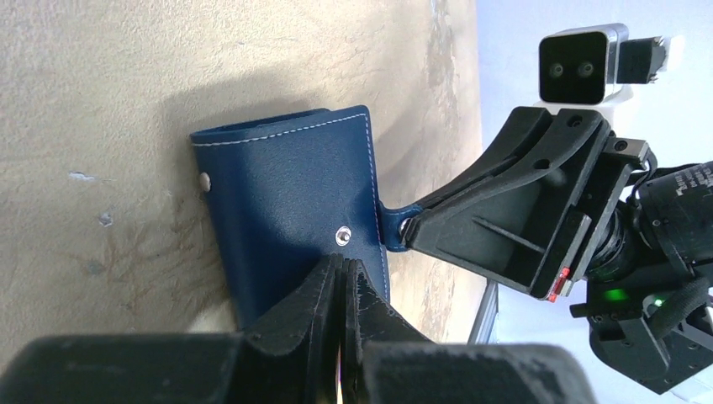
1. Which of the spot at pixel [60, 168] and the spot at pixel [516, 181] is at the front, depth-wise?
The nearer one is the spot at pixel [60, 168].
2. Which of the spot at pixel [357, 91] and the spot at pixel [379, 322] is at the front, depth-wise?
The nearer one is the spot at pixel [379, 322].
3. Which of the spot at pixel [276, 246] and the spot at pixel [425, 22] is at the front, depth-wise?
The nearer one is the spot at pixel [276, 246].
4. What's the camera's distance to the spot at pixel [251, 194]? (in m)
It's about 0.119 m away.
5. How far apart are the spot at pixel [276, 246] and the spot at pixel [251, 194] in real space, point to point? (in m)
They're about 0.021 m apart.
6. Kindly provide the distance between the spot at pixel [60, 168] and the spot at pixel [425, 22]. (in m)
0.281 m
